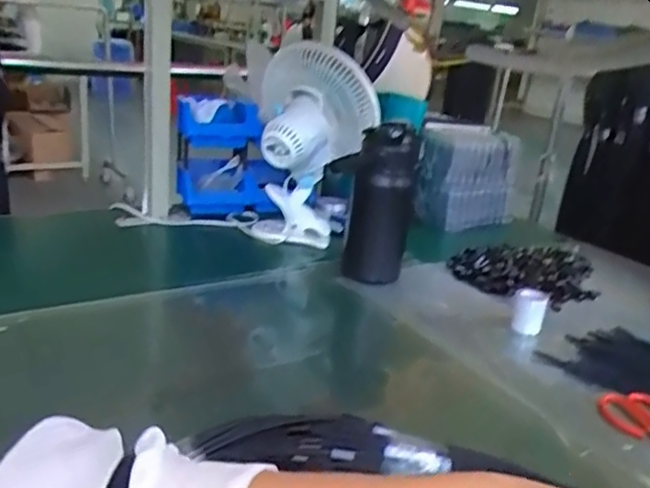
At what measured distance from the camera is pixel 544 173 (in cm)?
192.1

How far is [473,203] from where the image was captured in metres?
1.27

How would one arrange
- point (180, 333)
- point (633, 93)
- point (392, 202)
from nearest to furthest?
point (180, 333) < point (392, 202) < point (633, 93)

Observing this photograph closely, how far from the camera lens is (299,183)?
1086mm

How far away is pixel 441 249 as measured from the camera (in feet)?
4.19

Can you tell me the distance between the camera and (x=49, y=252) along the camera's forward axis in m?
1.08

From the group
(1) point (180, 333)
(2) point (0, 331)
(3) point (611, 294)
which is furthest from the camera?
(3) point (611, 294)

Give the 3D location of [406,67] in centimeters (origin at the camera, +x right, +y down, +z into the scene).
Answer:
(15.1, -32.9, 116.2)

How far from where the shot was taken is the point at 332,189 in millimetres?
1280

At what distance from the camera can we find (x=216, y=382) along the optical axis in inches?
35.14

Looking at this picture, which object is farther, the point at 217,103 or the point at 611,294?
the point at 217,103

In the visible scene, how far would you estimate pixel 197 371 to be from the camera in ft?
2.79

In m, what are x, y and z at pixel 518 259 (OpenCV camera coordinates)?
(0.331, 0.026, 1.067)

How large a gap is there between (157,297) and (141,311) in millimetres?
32

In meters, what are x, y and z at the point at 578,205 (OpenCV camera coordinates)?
(0.721, -0.108, 1.771)

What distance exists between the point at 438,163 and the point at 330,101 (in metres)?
0.32

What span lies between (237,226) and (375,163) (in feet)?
1.21

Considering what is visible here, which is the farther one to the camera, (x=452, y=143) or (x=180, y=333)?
(x=452, y=143)

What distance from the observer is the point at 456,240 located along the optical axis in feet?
4.23

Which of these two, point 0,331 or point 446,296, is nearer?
point 0,331

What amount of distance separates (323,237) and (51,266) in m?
0.48

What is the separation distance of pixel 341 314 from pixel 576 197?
1063mm

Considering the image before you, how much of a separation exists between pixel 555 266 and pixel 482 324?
29.8cm
